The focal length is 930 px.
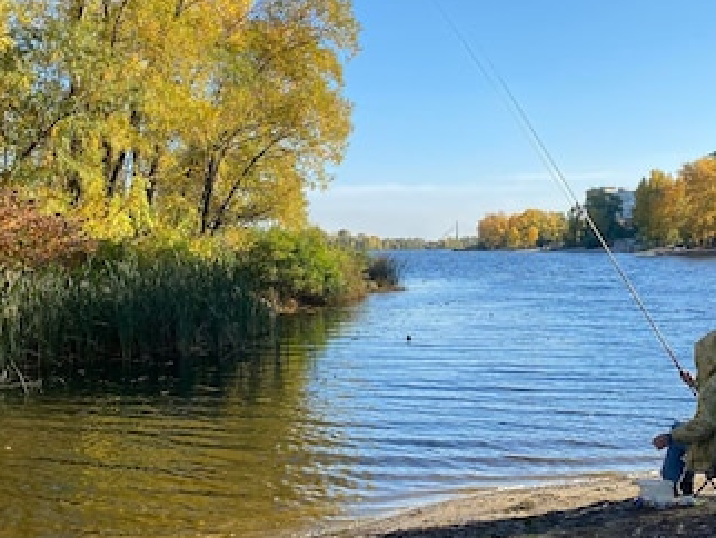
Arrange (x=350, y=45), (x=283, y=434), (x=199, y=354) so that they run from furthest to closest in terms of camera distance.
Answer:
(x=350, y=45) → (x=199, y=354) → (x=283, y=434)

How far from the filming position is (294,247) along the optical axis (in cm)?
3489

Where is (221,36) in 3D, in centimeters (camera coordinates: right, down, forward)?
(-388, -665, 2683)

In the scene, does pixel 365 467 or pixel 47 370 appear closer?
pixel 365 467

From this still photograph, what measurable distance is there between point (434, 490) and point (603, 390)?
7065 millimetres

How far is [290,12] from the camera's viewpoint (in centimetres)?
2912

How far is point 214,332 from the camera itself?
71.0 feet

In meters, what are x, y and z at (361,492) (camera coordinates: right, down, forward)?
(0.05, 2.27, 9.67)

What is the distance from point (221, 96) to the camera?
1040 inches

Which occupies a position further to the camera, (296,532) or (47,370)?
(47,370)

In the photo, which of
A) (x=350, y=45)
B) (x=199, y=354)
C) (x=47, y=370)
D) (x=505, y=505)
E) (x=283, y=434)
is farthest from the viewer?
(x=350, y=45)

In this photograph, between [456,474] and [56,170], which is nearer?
[456,474]

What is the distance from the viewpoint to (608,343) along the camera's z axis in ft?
76.2

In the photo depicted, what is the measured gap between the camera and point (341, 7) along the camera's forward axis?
29.1m

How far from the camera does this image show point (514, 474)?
33.5 ft

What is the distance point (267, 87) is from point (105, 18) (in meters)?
7.22

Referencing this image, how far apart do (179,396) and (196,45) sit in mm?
10622

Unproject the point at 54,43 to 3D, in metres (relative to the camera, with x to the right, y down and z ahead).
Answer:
(-5.89, -4.42, 18.63)

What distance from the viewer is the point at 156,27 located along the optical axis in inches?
865

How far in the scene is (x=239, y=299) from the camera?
74.8 ft

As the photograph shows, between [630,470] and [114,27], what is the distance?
16541mm

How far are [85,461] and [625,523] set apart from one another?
6.98 metres

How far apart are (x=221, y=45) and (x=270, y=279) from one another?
33.1 feet
